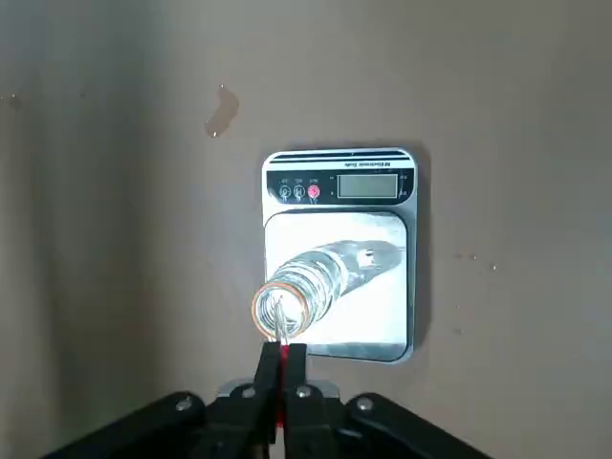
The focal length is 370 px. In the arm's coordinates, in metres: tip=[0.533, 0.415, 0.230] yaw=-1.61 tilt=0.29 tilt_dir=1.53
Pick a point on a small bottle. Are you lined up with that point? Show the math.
Small bottle: at (300, 292)
Spot straight below the gripper: (358, 266)
Gap right in the picture ≈ -0.025 m
Gap up in the picture ≈ 0.001 m
Picture right, in the arm's axes = (cos(yaw), sin(yaw)) = (cos(-1.61), sin(-1.61)) = (-0.039, -0.999)
Picture up, in the arm's axes = (-sin(yaw), cos(yaw)) = (0.999, -0.039)
Move = gap right × picture right + gap up × picture up = -0.025 × (-0.039, -0.999) + 0.001 × (0.999, -0.039) = (0.002, 0.025) m
New position = tip + move = (0.533, 0.415) + (0.002, 0.025) = (0.535, 0.440) m
Length of the move = √(0.002² + 0.025²) = 0.025 m
Lined up (within 0.02 m)? 0.025 ≥ 0.02, so no
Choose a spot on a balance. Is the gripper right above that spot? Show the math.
Balance: at (323, 196)
Spot straight below the gripper: (358, 266)
Gap right in the picture ≈ -0.036 m
Gap up in the picture ≈ 0.065 m
Picture right, in the arm's axes = (cos(yaw), sin(yaw)) = (cos(-1.61), sin(-1.61)) = (-0.039, -0.999)
Picture up, in the arm's axes = (-sin(yaw), cos(yaw)) = (0.999, -0.039)
Move = gap right × picture right + gap up × picture up = -0.036 × (-0.039, -0.999) + 0.065 × (0.999, -0.039) = (0.066, 0.033) m
New position = tip + move = (0.533, 0.415) + (0.066, 0.033) = (0.599, 0.448) m
Length of the move = √(0.066² + 0.033²) = 0.074 m
Lined up (within 0.02 m)? 0.074 ≥ 0.02, so no
